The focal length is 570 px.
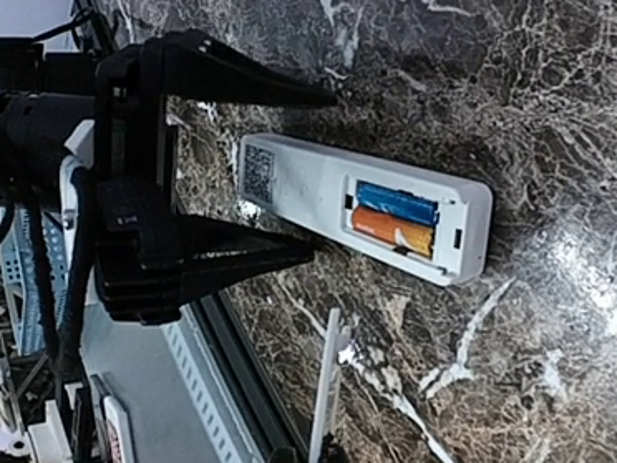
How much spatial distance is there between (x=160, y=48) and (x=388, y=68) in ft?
0.311

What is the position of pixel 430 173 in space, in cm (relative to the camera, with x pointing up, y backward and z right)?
(2.1, -20.2, 4.4)

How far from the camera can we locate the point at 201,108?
1.243 feet

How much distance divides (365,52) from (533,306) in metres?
0.128

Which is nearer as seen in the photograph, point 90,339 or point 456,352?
point 456,352

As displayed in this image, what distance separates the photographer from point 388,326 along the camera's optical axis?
0.816 feet

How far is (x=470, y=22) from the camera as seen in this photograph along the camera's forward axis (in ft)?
0.626

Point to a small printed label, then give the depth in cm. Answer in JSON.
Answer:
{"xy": [257, 173], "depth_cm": 28.4}

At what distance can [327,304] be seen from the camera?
0.286 metres

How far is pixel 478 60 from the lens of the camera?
0.191 meters

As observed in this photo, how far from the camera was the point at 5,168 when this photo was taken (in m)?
0.228

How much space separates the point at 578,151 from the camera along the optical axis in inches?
6.49

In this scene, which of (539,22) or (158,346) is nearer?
(539,22)

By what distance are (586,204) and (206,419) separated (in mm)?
350

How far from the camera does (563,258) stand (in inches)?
6.86

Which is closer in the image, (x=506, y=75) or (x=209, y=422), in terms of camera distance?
(x=506, y=75)

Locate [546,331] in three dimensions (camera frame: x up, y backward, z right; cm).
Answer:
(-3.5, -18.2, 8.1)

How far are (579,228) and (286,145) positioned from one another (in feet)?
0.458
